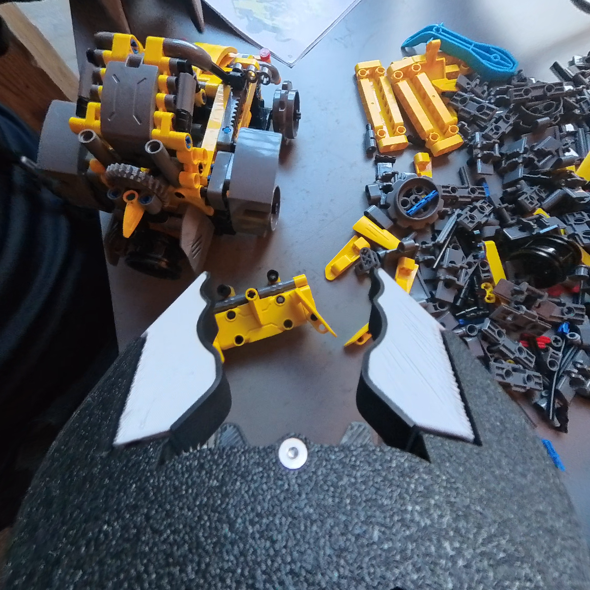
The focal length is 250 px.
Question: The point at column 229, row 349 — depth in inches? Tell me briefly.
Answer: 6.7 in from the camera.

Question: From this vantage point, how far off is the point at column 129, row 415 in inches? Tell me briefly.
Answer: Around 2.4 in.

Question: depth from camera for the point at column 134, row 432
Use inches. Tell me briefly.
Answer: Roughly 2.3 in from the viewpoint.

Question: Between the point at column 471, row 219 and the point at column 409, row 53, which is further from where the shot was taken? Answer in a sentence.
Answer: It would be the point at column 409, row 53.

Question: Can you tell how far the point at column 564, row 146 is from the camera in inches? Answer in a sentence.
Answer: I'd say 7.7 in.

Question: distance from camera to the point at column 23, row 248 in inches? Tell me briefly.
Answer: 7.5 in from the camera.

